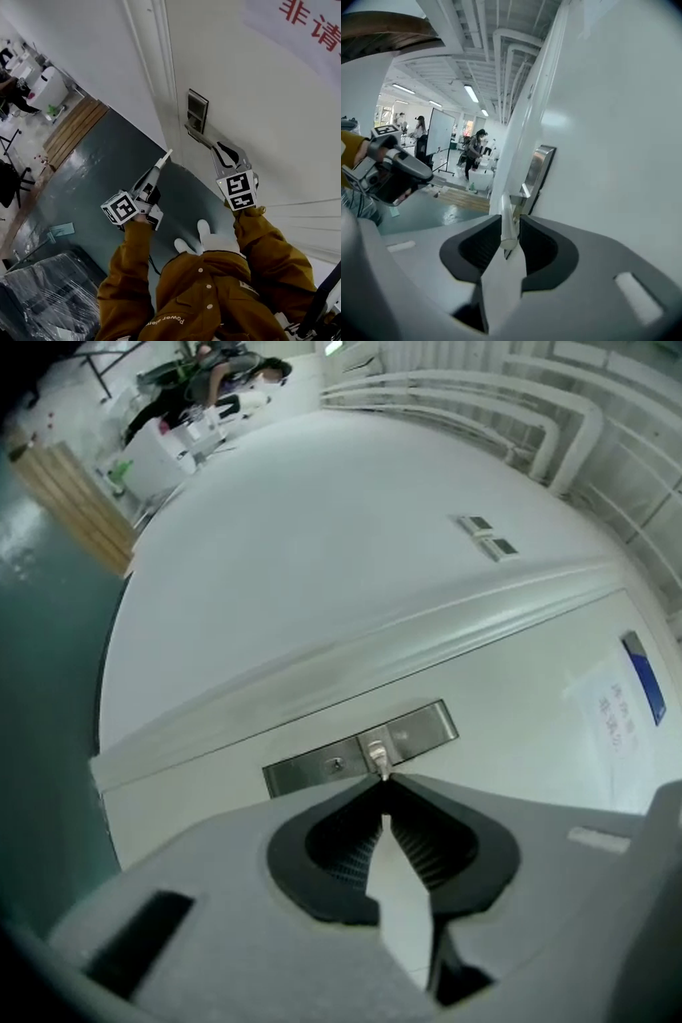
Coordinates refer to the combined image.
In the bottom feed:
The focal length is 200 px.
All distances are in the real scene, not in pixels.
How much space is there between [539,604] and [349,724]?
0.489 meters

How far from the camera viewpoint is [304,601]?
0.391 m

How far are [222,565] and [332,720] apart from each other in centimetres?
52.6

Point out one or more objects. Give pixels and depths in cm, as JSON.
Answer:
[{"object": "lock plate", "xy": [414, 734], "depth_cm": 28.6}]

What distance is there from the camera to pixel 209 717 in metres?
0.344

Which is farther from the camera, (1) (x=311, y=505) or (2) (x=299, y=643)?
(1) (x=311, y=505)

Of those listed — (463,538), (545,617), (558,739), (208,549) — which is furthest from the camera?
(208,549)

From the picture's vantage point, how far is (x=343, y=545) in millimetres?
442

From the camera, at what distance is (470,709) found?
0.946 feet

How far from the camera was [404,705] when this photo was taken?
0.304 meters

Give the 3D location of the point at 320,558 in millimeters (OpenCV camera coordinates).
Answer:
(-56, -289, 434)

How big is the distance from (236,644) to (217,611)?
0.393ft

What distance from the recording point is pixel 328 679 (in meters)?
0.330

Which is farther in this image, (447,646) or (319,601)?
(319,601)

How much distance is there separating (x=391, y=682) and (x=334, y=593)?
21.4cm

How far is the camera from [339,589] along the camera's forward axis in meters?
0.391

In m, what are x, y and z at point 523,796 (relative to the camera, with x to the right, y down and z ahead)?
(0.296, 0.197, 0.224)

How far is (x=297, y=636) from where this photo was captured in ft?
1.186
